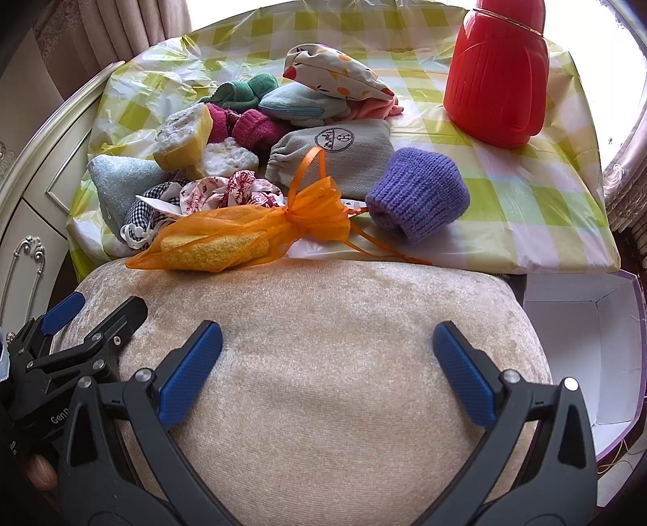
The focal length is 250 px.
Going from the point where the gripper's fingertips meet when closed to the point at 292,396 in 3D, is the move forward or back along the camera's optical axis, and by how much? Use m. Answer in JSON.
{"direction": "back", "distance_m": 0.038}

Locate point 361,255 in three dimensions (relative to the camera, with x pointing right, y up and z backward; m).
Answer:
(0.026, -0.003, -0.191)

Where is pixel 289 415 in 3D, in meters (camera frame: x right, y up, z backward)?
(-0.015, -0.067, -0.085)

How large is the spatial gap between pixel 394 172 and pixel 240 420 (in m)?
0.175

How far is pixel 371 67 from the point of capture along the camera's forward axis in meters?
0.398

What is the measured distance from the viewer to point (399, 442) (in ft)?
0.243

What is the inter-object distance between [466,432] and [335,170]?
0.664ft

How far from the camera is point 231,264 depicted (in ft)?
0.465

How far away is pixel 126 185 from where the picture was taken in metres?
0.181

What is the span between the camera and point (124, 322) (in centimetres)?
10.1

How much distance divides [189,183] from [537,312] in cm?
34.1

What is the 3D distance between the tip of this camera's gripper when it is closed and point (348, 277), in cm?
2.5

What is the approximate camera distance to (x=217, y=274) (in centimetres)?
14.0

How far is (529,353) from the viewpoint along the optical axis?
9.3 cm

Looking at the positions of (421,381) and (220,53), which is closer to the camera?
(421,381)

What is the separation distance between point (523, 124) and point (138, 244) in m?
0.419

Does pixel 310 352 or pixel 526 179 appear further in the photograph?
pixel 526 179

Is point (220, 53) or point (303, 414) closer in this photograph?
point (303, 414)

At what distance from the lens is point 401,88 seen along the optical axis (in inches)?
13.19

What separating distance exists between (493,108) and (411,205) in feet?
0.657

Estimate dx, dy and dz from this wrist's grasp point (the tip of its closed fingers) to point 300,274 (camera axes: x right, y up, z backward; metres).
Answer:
(-0.016, 0.024, -0.008)

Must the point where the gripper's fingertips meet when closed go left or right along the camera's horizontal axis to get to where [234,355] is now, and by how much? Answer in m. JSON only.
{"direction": "left", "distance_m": 0.045}

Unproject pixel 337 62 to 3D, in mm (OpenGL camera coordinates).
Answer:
(9, 176, -183)

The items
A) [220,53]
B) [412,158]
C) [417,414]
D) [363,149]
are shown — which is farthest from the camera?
[220,53]

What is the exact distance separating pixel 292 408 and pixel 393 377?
4.5cm

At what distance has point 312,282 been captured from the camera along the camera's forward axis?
13.3cm

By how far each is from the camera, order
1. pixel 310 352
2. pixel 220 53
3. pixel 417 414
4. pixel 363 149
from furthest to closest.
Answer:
pixel 220 53, pixel 363 149, pixel 310 352, pixel 417 414
